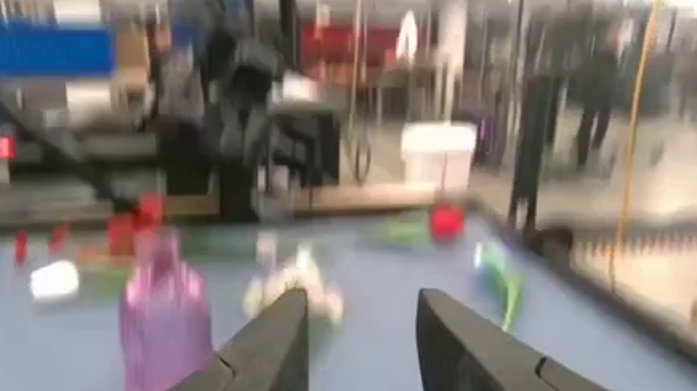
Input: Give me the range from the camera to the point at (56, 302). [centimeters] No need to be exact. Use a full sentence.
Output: The point at (56, 302) sits 47 centimeters from the camera.
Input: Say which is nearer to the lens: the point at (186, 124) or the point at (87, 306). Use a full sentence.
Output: Looking at the point at (186, 124) and the point at (87, 306), the camera sits closer to the point at (87, 306).
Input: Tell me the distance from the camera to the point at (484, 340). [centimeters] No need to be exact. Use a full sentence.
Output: The camera is separated from the point at (484, 340) by 8 centimeters.
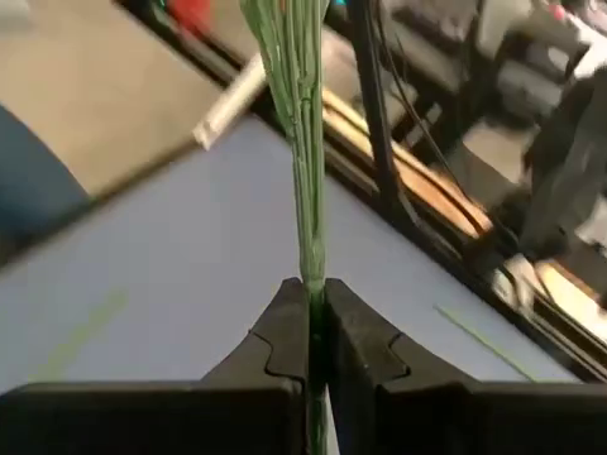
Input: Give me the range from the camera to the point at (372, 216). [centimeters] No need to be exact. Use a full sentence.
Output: The point at (372, 216) sits 55 centimeters from the camera.
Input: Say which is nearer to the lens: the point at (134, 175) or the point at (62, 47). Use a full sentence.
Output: Looking at the point at (134, 175) and the point at (62, 47), the camera sits closer to the point at (134, 175).
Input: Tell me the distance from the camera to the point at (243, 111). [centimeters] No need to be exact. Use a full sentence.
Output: The camera is separated from the point at (243, 111) by 54 centimeters.
